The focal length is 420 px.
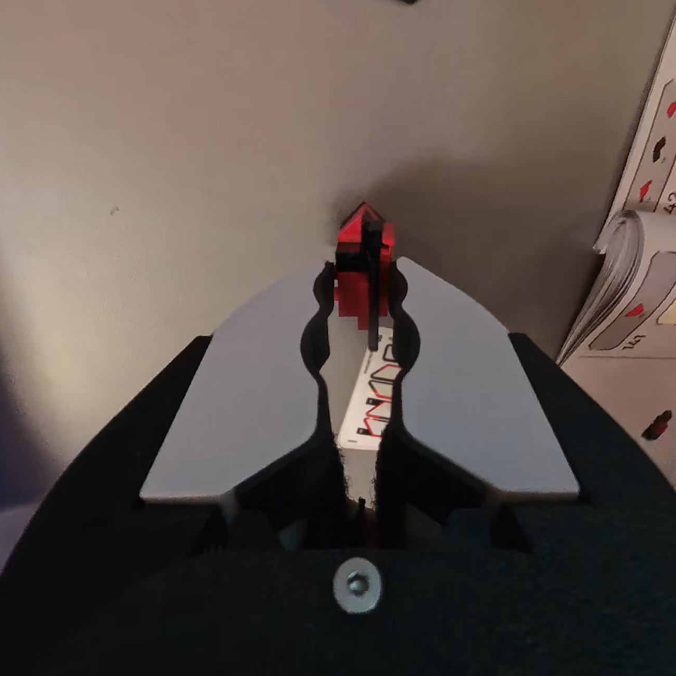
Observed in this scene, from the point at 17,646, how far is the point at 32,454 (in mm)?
153

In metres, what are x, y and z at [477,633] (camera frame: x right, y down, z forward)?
(0.016, 0.031, 0.049)

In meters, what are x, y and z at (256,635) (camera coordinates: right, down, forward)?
(-0.009, 0.032, 0.051)

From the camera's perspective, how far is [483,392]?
8.1 centimetres

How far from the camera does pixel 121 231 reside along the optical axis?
0.144 meters

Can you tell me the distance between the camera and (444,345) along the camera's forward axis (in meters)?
0.091

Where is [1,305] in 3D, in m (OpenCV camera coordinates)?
(-0.114, -0.013, 0.150)

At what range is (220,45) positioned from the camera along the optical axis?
4.78 inches

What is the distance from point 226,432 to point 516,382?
0.055 m

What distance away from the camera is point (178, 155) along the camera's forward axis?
0.444ft

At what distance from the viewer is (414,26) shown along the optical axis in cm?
12.6

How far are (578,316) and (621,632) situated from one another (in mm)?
171

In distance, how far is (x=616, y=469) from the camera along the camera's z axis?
6.7cm

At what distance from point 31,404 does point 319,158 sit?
14.3 cm

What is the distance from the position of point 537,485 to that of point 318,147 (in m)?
0.122

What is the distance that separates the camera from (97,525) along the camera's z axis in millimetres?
66

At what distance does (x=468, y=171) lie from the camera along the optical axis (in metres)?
0.153
